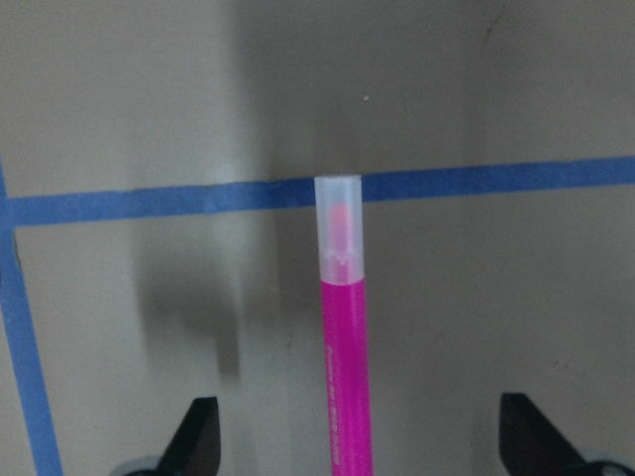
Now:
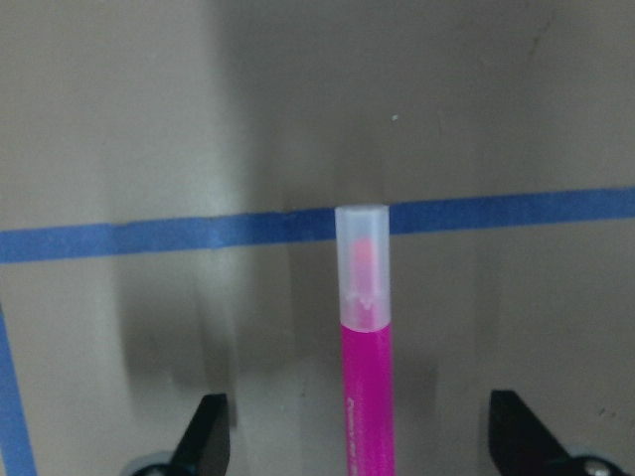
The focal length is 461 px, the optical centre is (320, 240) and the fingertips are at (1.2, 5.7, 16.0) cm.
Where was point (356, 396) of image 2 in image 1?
[334, 344]
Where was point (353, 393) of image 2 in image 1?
[331, 341]
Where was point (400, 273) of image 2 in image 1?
[374, 236]
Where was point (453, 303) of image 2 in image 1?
[422, 262]
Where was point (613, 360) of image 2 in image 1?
[566, 316]
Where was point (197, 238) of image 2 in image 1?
[194, 204]
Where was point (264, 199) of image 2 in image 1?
[253, 169]
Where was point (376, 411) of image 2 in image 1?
[352, 358]
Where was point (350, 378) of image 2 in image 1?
[329, 327]
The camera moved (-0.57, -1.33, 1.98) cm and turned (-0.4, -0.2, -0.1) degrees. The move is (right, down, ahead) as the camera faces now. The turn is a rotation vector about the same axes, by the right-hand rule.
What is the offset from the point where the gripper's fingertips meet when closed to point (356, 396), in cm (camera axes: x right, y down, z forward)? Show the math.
In image 1: (334, 344)
Lens distortion: small
With the camera's turn undone = (334, 344) rotated by (0.4, 0.2, 0.1) degrees = (335, 341)
Shift in y = 341 - 396 = -55 px
Pixels from centre = 341 - 240 = 101 px
Depth = (focal length * move down - pixels from centre * move ahead) / shift = (461 * (-1.33) - 101 * 1.98) / (-55) = (-613.13 - 199.98) / (-55) = -813.11 / (-55) = 14.8 cm
Right of the camera = (x - centre x) * depth / focal length = (356 - 320) * 14.8 / 461 = 1.2 cm
Down from the camera = (y - centre y) * depth / focal length = (396 - 240) * 14.8 / 461 = 5.0 cm
Offset = (right, down, depth) - fingertips = (1.2, 5.0, 14.8) - (1.2, 5.7, 16.0) = (0.0, -0.7, -1.2) cm
If I closed now, would that point be between the fingertips? yes
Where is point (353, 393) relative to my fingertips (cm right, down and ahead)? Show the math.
In image 1: (331, 341)
Lens distortion: small
With the camera's turn undone = (331, 341) rotated by (0.4, 0.2, 0.1) degrees = (332, 338)
Shift in y = 338 - 393 = -55 px
Pixels from centre = 338 - 240 = 98 px
Depth = (focal length * move down - pixels from centre * move ahead) / shift = (461 * (-1.33) - 98 * 1.98) / (-55) = (-613.13 - 194.04) / (-55) = -807.17 / (-55) = 14.7 cm
Right of the camera = (x - centre x) * depth / focal length = (353 - 320) * 14.7 / 461 = 1.1 cm
Down from the camera = (y - centre y) * depth / focal length = (393 - 240) * 14.7 / 461 = 4.9 cm
Offset = (right, down, depth) - fingertips = (1.1, 4.9, 14.7) - (1.2, 5.7, 16.0) = (-0.1, -0.8, -1.3) cm
If I closed now, would that point be between the fingertips? maybe
